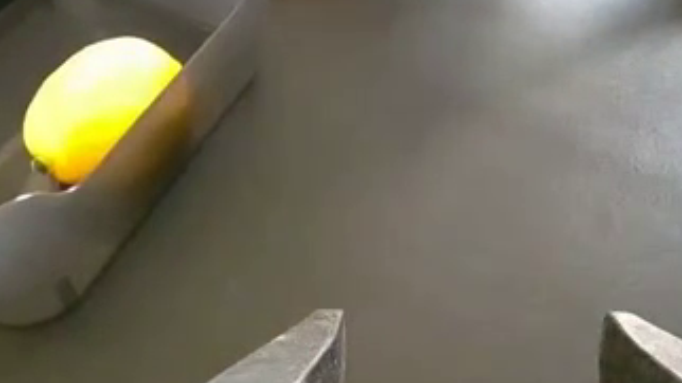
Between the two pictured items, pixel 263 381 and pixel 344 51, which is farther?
pixel 344 51

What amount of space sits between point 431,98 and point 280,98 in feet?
0.25

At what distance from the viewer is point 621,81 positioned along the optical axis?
36.6 centimetres

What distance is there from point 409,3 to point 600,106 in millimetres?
120

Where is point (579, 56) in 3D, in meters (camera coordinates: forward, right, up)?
(0.376, 0.133, 0.075)

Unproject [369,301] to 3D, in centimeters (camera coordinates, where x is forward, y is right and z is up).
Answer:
(27.9, 1.2, -4.5)

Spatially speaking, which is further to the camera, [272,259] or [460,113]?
[460,113]

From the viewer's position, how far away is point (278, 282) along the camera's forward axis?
0.28m

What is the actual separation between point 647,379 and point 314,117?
0.875 feet

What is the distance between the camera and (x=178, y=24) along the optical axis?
1.164ft

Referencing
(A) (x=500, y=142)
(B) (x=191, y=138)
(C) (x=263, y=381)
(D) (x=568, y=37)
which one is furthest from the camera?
(D) (x=568, y=37)

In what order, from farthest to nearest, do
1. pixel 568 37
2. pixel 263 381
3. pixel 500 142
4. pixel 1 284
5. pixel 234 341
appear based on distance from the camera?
pixel 568 37
pixel 500 142
pixel 234 341
pixel 1 284
pixel 263 381

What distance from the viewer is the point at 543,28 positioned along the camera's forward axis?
0.39m

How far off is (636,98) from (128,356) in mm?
281

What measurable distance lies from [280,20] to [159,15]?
6.1cm

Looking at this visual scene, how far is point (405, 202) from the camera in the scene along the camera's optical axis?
0.31 metres

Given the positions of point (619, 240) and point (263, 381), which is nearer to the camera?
point (263, 381)

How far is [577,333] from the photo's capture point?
0.908 ft

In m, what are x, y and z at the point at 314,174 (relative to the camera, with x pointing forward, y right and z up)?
(0.313, -0.011, 0.007)

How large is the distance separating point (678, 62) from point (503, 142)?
0.13 meters

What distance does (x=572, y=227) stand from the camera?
0.31 m

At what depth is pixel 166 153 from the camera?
11.04 inches

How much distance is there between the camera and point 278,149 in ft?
1.05
